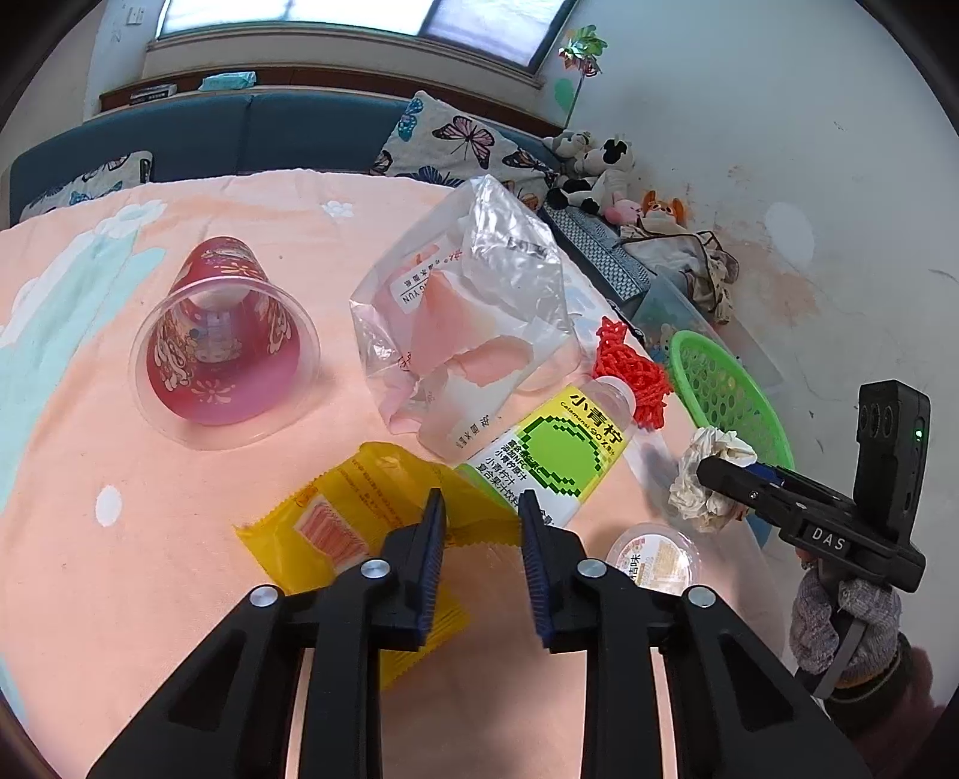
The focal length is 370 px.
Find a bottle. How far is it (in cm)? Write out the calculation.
Location: (564, 447)
Edge pixels: (531, 413), (591, 492)
Apparent span = sqrt((591 - 531)**2 + (492 - 413)**2) = 99 px
True span ~ 4.9 cm
Depth = focal length * true span / apparent span = 370 * 4.9 / 99 = 18.3 cm
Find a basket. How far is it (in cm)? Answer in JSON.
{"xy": [720, 396], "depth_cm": 49.3}
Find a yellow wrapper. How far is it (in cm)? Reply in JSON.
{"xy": [337, 520], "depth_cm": 13.1}
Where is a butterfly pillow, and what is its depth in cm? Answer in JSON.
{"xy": [437, 144], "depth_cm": 90.7}
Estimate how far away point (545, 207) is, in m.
1.22
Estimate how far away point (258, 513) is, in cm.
14.3
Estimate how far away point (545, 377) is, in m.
0.28
